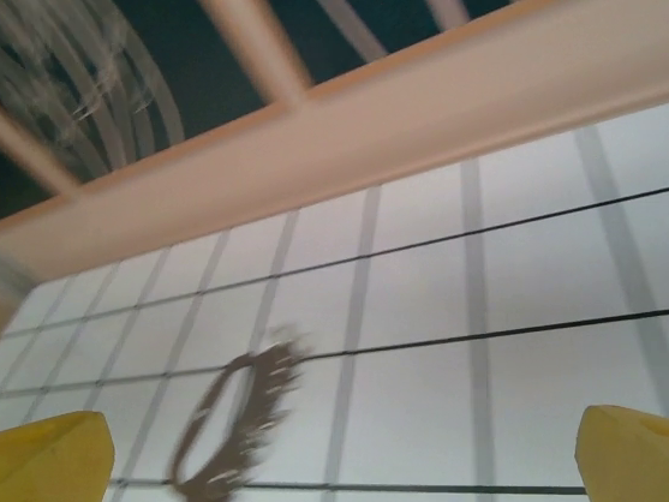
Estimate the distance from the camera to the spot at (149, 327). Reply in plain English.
The camera sees the spot at (149, 327) at a depth of 52.7 centimetres.
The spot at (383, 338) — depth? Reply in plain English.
The distance between the lens and the spot at (383, 338) is 36.4 centimetres.
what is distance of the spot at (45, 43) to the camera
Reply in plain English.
The range from the camera to the spot at (45, 43) is 46.9 centimetres.
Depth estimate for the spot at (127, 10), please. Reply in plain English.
The camera's distance to the spot at (127, 10) comes out to 43.2 centimetres.
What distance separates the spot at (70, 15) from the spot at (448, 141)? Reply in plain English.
In the real scene, the spot at (70, 15) and the spot at (448, 141) are separated by 38.1 centimetres, point to point.
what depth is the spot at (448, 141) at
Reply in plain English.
Measured from the camera, the spot at (448, 141) is 48.0 centimetres away.
